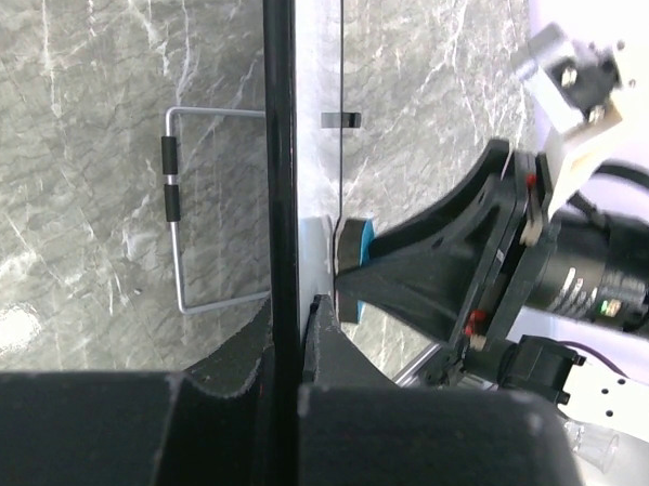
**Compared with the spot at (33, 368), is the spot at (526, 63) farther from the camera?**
nope

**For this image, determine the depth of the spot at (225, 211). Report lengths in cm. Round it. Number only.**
33

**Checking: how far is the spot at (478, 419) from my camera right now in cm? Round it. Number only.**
3

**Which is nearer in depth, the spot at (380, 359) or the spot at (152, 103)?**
spot at (152, 103)

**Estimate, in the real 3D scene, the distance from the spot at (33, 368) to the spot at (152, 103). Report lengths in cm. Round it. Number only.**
19

